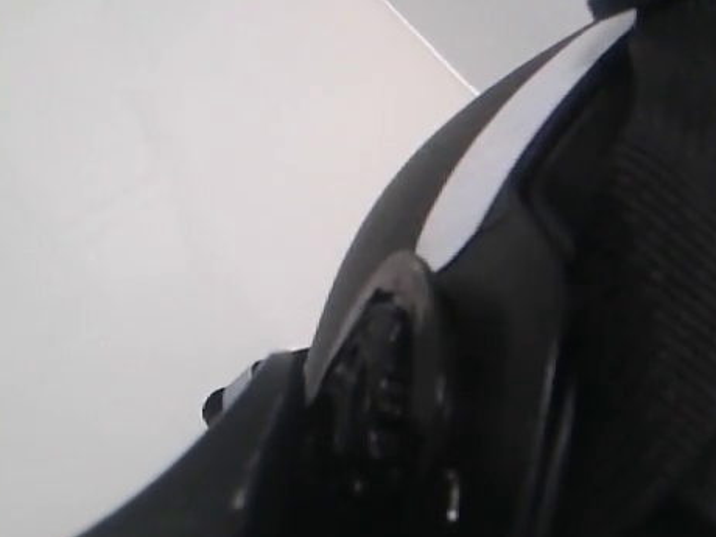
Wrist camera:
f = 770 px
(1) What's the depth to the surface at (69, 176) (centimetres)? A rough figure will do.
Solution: approximately 77 centimetres
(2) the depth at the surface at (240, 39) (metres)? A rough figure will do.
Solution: approximately 0.82 metres
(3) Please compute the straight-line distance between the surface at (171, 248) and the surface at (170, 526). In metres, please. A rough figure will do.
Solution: approximately 0.70 metres
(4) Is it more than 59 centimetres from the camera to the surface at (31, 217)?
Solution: yep
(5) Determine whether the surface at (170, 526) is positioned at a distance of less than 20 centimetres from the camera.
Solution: yep
